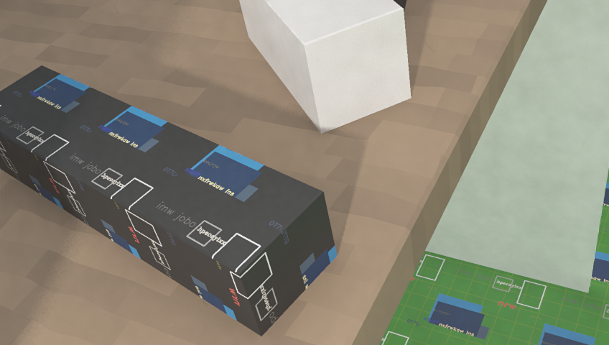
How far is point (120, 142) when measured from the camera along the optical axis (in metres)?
0.303

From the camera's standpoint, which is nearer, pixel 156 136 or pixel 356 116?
pixel 156 136

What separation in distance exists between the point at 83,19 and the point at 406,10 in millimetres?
225

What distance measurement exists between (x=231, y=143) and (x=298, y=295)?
10.8cm

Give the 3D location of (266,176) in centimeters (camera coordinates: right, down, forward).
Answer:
(-1.5, 0.2, 27.0)

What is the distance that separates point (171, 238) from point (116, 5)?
0.286 m

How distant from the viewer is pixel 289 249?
0.836ft

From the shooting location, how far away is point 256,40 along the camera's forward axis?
40.7cm

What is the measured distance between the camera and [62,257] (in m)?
0.311

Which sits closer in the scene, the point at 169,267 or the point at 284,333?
the point at 284,333

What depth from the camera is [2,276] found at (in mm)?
309

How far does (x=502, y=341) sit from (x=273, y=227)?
45.70 inches

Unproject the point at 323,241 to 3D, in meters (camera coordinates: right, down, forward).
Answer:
(0.007, 0.027, 0.271)

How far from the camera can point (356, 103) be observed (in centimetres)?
34.1

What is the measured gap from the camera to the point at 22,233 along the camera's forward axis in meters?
0.328

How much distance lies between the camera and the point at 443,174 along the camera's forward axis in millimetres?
317

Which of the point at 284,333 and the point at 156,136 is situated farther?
the point at 156,136

